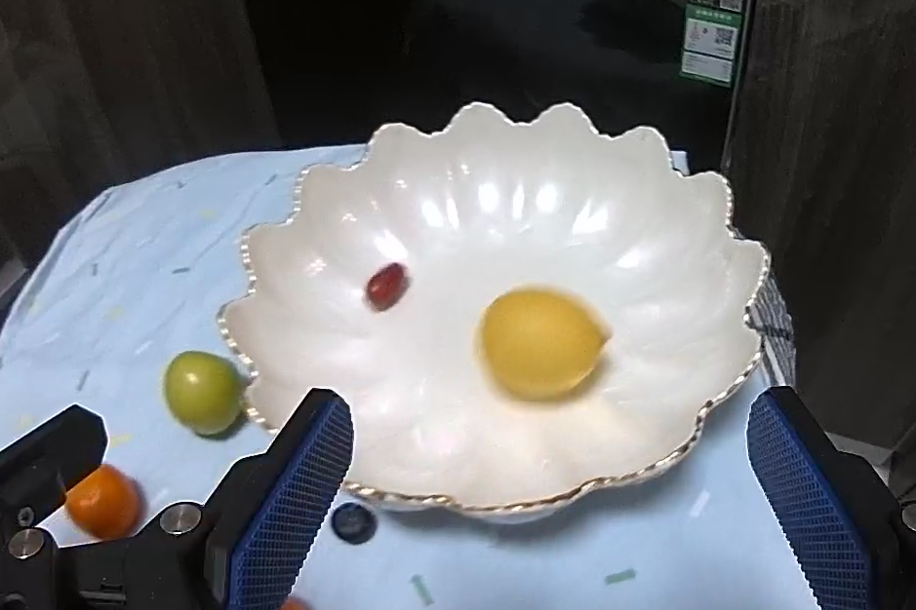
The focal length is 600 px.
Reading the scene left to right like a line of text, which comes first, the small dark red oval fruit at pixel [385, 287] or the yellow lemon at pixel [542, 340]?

The small dark red oval fruit

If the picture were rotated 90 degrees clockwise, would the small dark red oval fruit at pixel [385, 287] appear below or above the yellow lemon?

Above

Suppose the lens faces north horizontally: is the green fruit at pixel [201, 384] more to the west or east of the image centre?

West

